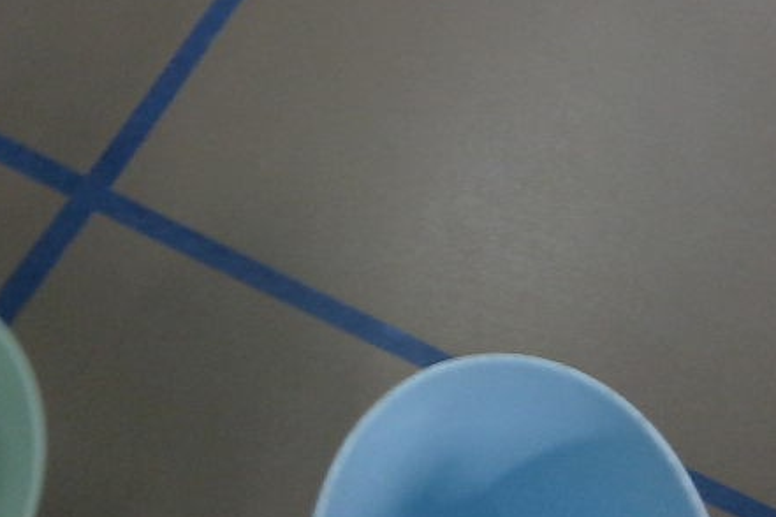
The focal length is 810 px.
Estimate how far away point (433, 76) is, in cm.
38.4
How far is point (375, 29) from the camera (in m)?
0.387
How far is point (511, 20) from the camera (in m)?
0.423
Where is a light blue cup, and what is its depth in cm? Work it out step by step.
Pixel: (497, 463)
Edges: (335, 462), (678, 462)
Span in the image = 678 − 335 = 343 px
Actual span ≈ 7.3 cm
Depth = focal length × actual span / span in the image = 810 × 7.3 / 343 = 17.2 cm
